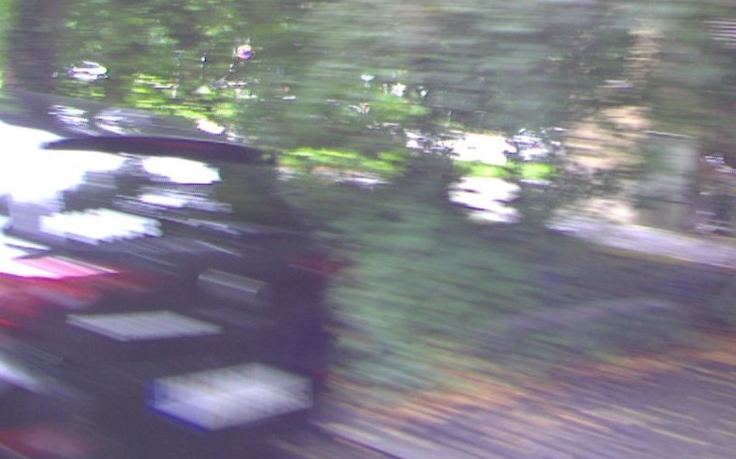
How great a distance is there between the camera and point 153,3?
10711mm

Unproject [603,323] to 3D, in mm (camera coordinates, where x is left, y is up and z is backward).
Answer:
(-1618, -629, -6272)

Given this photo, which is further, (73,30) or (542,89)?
(73,30)

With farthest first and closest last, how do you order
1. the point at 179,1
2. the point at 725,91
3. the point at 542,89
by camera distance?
the point at 179,1 > the point at 725,91 > the point at 542,89

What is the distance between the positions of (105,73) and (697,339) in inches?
322

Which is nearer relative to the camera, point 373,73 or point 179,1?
point 373,73

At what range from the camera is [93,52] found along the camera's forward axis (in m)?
12.2

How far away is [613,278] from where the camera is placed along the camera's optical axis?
7.88 metres

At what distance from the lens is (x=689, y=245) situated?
469 inches

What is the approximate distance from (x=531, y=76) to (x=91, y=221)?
2.34 meters

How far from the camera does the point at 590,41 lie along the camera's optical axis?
586 cm

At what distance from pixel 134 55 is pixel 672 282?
24.9 feet

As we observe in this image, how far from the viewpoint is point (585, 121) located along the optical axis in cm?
572

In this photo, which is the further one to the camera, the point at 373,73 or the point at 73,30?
the point at 73,30

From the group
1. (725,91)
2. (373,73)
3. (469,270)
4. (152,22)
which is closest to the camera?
(373,73)

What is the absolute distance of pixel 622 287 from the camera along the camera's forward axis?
748cm

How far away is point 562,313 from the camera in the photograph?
20.1 feet

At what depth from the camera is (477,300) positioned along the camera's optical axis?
21.1 ft

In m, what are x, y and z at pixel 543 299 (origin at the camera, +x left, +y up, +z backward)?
(-1.30, -0.50, -6.77)

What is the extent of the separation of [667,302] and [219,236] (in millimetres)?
4422

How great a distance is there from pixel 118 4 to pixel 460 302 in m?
6.59

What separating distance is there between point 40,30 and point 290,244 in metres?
6.44

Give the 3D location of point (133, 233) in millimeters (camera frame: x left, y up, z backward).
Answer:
(755, -5, -3277)
